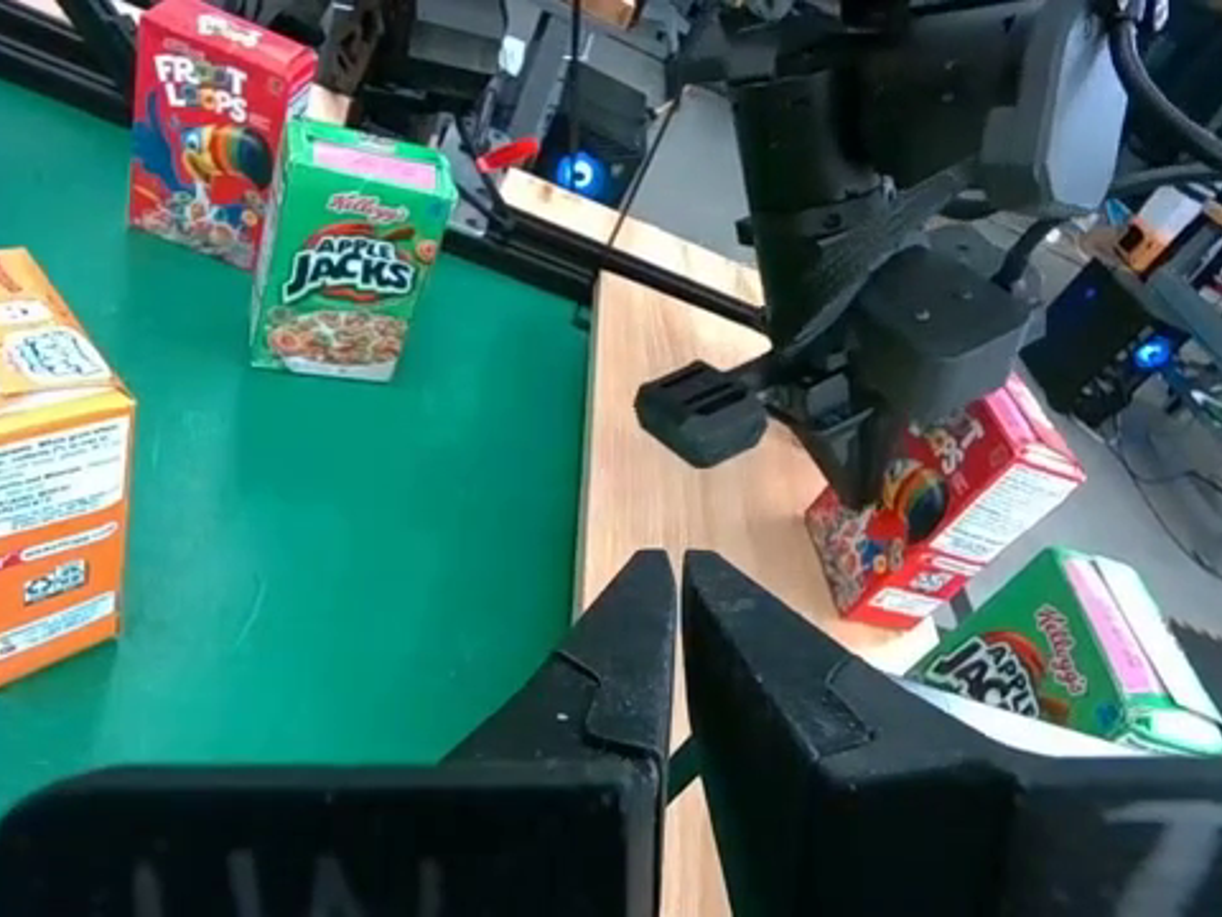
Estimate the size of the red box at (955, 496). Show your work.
Real size ≈ 12.7 cm
Edges: (830, 587), (1053, 426)
Size in pixels = √((1053 − 830)² + (587 − 426)²) = 275 px
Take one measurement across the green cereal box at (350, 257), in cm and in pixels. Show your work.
Real size ≈ 7.6 cm
Edges: (264, 238), (428, 275)
Size in pixels = √((428 − 264)² + (275 − 238)²) = 168 px
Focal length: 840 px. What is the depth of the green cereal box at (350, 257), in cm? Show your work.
Depth = focal length × real size ÷ size in pixels = 840 × 7.6 ÷ 168 = 38.0 cm
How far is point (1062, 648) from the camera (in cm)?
27.3
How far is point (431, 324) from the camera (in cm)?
51.4
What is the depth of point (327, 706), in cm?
31.3
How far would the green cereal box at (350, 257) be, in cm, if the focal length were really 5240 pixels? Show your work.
Depth = focal length × real size ÷ size in pixels = 5240 × 7.6 ÷ 168 = 237.0 cm
